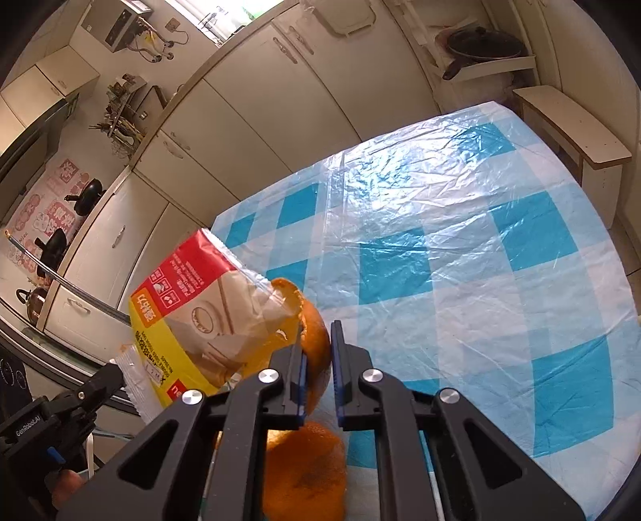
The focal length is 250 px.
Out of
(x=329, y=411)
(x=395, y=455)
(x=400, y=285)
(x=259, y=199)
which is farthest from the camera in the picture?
(x=259, y=199)

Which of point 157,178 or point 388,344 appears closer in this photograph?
point 388,344

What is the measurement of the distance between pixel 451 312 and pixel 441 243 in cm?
5.4

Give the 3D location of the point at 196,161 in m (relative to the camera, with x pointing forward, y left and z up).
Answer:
(1.062, 0.641, 0.553)

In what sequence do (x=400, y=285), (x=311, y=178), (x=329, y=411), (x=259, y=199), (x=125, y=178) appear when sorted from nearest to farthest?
(x=329, y=411) → (x=400, y=285) → (x=311, y=178) → (x=259, y=199) → (x=125, y=178)

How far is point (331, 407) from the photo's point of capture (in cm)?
14.7

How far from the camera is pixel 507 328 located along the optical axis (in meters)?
0.108

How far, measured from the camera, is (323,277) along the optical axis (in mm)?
212

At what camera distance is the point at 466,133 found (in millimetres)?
195

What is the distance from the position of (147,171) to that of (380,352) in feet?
5.019

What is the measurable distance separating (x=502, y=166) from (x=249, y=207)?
34.6 centimetres

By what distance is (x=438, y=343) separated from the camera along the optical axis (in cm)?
13.1

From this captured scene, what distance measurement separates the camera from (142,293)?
5.58 inches

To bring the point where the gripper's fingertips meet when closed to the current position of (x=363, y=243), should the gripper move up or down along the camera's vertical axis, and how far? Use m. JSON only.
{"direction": "up", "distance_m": 0.059}

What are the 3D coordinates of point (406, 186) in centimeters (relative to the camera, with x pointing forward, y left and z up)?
(21.0, -7.9, 7.6)

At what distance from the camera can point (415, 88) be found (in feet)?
2.298

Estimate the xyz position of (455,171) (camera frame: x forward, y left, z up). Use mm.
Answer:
(184, -120, 87)

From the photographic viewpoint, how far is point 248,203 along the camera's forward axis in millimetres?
384

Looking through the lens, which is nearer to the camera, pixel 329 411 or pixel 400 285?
pixel 329 411

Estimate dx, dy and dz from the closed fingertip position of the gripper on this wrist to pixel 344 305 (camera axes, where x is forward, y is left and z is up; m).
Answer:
(0.056, -0.017, 0.009)

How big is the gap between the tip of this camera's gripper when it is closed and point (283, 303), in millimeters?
29

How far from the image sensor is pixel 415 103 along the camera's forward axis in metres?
0.756

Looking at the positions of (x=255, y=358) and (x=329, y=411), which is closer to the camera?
(x=255, y=358)

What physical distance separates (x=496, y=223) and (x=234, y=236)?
0.330 m

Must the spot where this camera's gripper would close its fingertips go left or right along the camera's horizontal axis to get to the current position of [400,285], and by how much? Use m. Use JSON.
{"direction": "right", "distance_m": 0.054}

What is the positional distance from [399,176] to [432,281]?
12.1 cm

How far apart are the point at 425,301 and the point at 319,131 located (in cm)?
98.2
